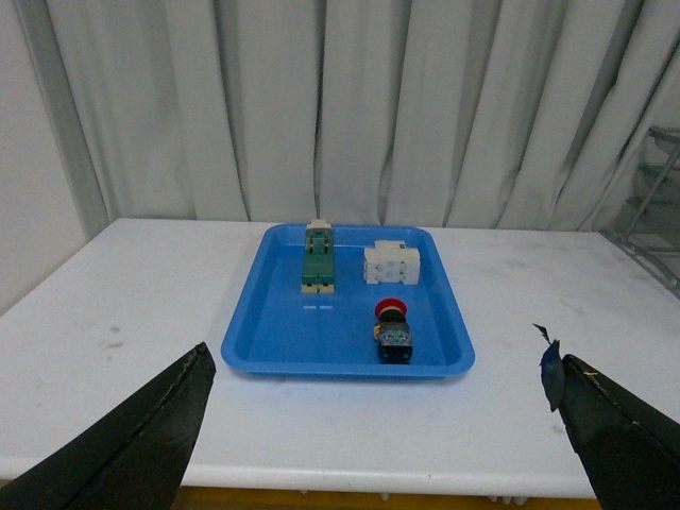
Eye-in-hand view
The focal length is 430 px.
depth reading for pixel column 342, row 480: 36 centimetres.
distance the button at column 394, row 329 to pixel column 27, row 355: 41 centimetres.
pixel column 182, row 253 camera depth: 67 centimetres.
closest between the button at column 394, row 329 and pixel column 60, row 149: The button at column 394, row 329.
